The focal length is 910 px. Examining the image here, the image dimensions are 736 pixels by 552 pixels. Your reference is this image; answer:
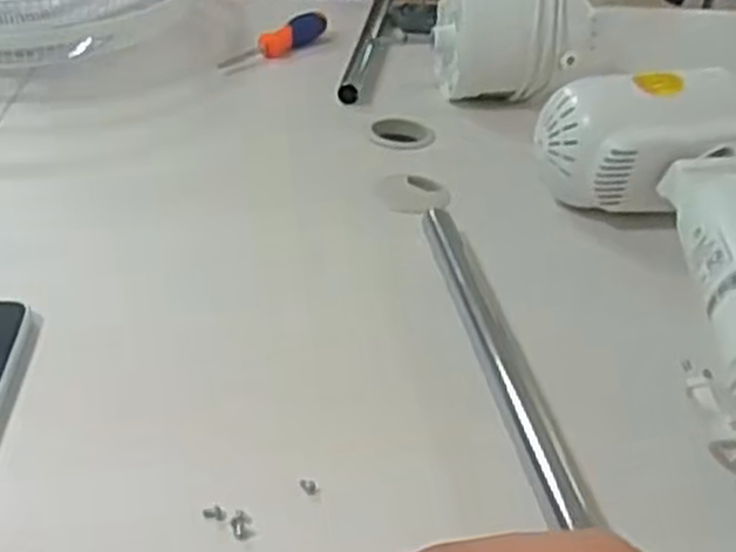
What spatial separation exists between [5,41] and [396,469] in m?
0.801

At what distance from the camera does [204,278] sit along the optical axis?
3.537 feet

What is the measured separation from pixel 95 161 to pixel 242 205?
17.7 cm

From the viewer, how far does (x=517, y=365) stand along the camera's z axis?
601 mm

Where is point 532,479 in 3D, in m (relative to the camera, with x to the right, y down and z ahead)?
(0.092, 0.117, 0.525)

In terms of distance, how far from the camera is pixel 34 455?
3.438 feet

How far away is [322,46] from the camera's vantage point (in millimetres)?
1115

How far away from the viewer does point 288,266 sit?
1063 mm

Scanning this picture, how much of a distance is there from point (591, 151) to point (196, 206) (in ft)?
1.586

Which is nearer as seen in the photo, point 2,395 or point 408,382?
point 2,395

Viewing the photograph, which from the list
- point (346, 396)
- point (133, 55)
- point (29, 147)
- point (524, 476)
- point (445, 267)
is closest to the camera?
point (524, 476)

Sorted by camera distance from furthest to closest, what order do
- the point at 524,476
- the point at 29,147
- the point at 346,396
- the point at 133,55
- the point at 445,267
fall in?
the point at 133,55 > the point at 29,147 > the point at 445,267 > the point at 346,396 > the point at 524,476

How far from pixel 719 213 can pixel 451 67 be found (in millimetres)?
377

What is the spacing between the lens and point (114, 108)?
3.385 ft

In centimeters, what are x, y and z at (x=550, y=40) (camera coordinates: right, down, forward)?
(17.5, -23.1, 94.5)

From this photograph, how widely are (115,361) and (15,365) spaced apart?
51.5 centimetres

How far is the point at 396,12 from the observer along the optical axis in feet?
3.977

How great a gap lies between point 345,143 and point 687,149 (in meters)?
0.373

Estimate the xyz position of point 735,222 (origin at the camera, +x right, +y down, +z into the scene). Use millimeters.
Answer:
(252, -36, 674)

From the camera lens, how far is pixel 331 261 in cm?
104.7

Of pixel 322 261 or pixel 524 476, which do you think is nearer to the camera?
pixel 524 476

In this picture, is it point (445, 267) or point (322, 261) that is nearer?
point (445, 267)

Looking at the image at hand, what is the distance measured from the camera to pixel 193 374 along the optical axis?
1.094 m
